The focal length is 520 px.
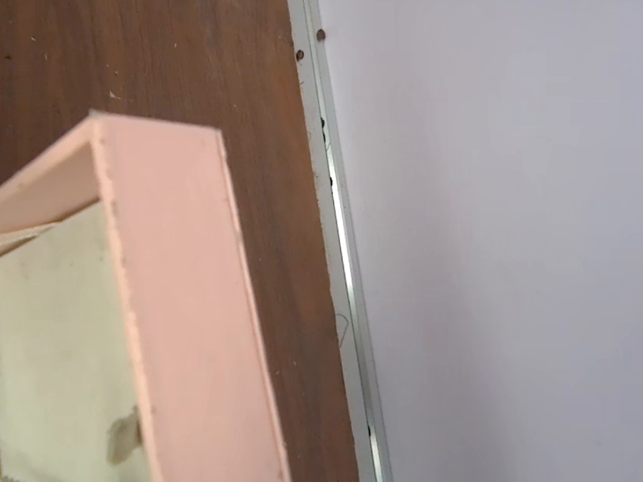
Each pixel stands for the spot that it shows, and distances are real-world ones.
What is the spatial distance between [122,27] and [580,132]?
303 mm

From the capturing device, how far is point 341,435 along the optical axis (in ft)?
1.45

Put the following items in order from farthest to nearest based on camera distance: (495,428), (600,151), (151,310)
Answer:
(495,428), (600,151), (151,310)

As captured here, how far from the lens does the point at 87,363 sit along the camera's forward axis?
0.396ft

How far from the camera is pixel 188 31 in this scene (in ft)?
1.32

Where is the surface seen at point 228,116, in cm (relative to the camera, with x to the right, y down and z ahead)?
(-7.9, -9.5, 41.6)

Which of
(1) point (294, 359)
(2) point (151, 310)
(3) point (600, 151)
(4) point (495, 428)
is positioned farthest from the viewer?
(1) point (294, 359)

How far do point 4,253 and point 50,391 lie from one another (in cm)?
4.1

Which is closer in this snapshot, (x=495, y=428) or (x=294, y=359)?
(x=495, y=428)

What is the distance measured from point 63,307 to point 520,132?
307mm

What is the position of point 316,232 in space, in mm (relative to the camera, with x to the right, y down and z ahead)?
(-9, -7, 461)

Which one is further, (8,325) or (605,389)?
(605,389)

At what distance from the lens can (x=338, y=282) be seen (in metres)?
0.46

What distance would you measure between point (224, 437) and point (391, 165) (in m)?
0.35

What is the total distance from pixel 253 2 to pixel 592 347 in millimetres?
353

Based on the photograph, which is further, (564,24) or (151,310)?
(564,24)

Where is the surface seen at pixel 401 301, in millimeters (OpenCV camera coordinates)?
(55, 43, 416)

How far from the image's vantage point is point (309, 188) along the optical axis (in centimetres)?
46.6

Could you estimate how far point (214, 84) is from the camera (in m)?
0.41

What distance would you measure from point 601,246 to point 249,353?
0.28 meters

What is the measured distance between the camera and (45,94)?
31.0 cm

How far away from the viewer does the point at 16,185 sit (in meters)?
0.10

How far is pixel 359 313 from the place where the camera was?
1.456 feet
